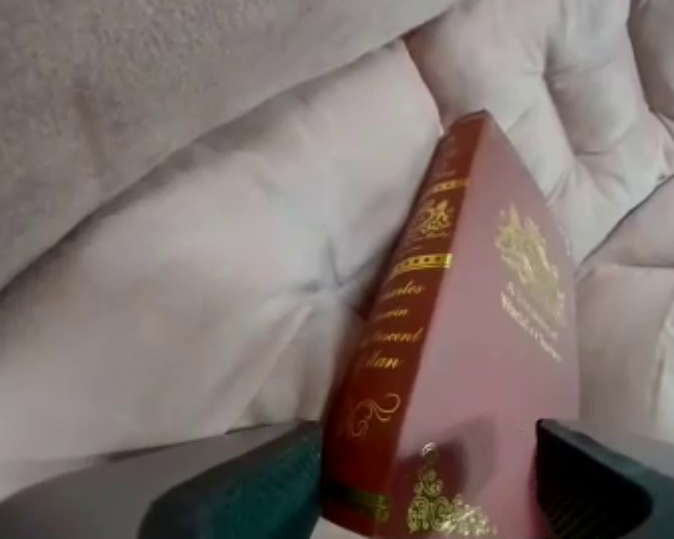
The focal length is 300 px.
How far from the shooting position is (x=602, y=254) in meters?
0.301

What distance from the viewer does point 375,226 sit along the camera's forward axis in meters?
0.169

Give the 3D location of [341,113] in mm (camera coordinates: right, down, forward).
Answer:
(-1, -76, 142)

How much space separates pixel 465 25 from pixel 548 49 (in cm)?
9.9

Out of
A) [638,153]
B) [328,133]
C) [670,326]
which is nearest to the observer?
[328,133]

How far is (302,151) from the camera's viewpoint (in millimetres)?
127

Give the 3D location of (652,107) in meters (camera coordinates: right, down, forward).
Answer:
(0.391, -0.223, 0.229)

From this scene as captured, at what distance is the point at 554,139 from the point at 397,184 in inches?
9.24

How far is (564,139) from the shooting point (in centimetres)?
27.3

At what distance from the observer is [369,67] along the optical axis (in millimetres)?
158

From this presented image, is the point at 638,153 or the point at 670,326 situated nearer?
the point at 670,326

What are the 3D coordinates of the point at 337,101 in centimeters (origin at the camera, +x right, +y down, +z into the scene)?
(-0.3, -8.1, 13.9)

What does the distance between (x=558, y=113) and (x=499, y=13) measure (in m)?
0.144

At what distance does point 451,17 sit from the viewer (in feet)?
0.640

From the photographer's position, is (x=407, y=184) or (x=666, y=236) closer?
(x=407, y=184)

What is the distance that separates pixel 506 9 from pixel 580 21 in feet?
0.295

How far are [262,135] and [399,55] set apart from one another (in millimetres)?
146

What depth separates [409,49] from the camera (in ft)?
0.703

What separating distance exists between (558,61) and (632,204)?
8.79 inches

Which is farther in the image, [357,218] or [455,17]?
[455,17]

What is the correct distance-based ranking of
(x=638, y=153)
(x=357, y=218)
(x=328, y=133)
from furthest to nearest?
1. (x=638, y=153)
2. (x=357, y=218)
3. (x=328, y=133)

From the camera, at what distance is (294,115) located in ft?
0.403

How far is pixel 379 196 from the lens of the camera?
17.0cm
